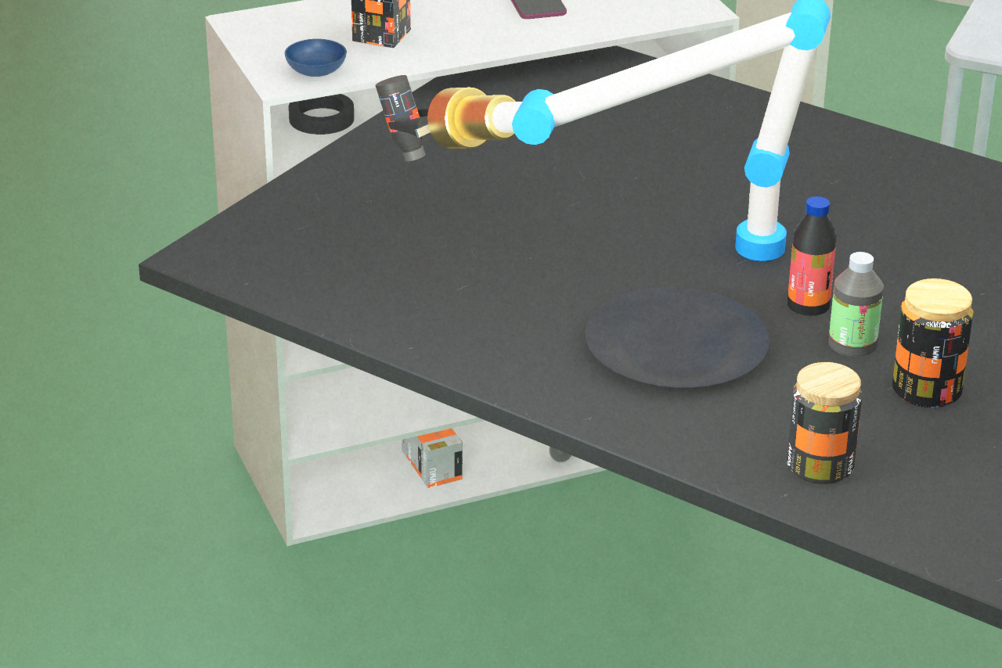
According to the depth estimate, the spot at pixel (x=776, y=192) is 3.17 m from the camera.
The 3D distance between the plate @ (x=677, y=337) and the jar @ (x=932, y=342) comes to 0.35 m.
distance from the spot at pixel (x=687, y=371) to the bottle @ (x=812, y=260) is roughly 0.23 m
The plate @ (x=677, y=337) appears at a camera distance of 3.04 m.
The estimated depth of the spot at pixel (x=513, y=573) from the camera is 3.92 m.
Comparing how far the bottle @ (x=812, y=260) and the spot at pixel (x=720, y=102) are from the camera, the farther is the spot at pixel (x=720, y=102).
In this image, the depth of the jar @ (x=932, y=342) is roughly 2.86 m.
